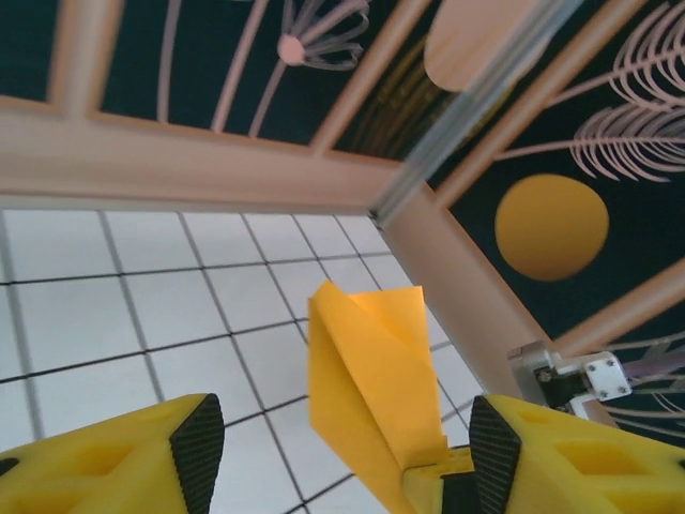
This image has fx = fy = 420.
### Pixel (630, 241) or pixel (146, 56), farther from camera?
Pixel (630, 241).

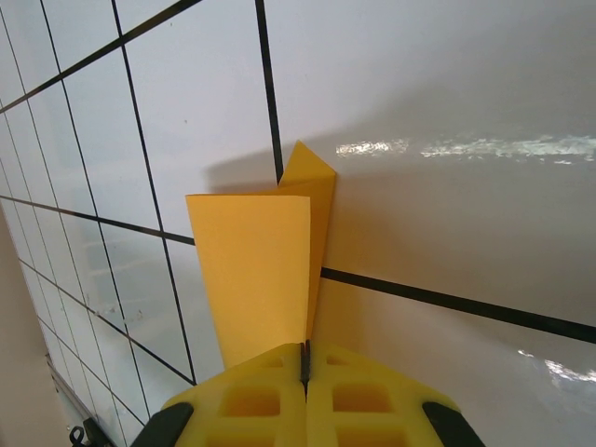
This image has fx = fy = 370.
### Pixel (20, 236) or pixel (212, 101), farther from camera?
Pixel (20, 236).

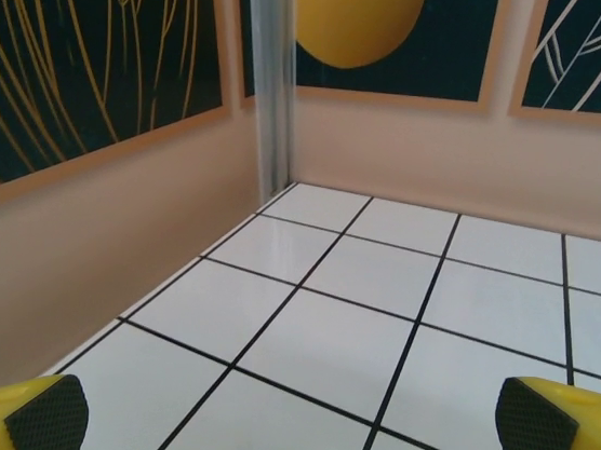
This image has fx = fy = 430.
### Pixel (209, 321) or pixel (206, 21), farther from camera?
Pixel (206, 21).

